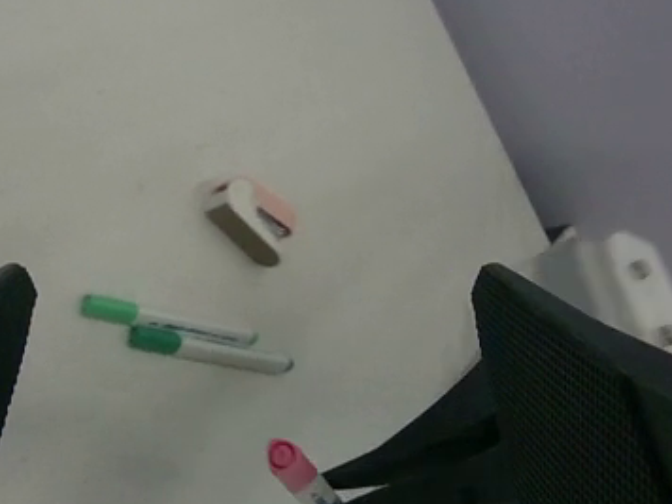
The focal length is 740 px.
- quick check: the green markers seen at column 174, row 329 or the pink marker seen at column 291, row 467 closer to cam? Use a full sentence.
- Comparing how far the green markers seen at column 174, row 329 and the pink marker seen at column 291, row 467 are from the camera, the nearer is the pink marker.
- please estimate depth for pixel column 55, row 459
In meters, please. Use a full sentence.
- Looking through the camera, pixel column 55, row 459 is about 0.377 m away.
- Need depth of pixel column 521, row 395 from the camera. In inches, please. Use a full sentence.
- The range from the camera to pixel column 521, row 395 is 5.0 in.
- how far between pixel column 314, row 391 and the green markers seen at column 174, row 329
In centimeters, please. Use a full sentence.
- Pixel column 314, row 391 and the green markers seen at column 174, row 329 sit about 12.4 cm from each other.
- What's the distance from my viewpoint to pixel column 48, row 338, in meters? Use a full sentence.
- In camera coordinates, pixel column 48, row 338 has a depth of 0.387 m.
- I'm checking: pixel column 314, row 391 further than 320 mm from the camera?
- yes
